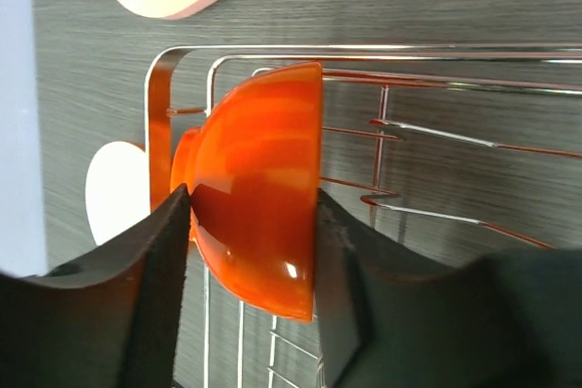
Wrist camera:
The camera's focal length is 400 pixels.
The glossy orange bowl, length end to end?
1. 5 centimeters 2. 8 centimeters
2.
In this picture, how far from the camera is the glossy orange bowl?
1. 8 centimeters 2. 13 centimeters 3. 23 centimeters 4. 5 centimeters
2.
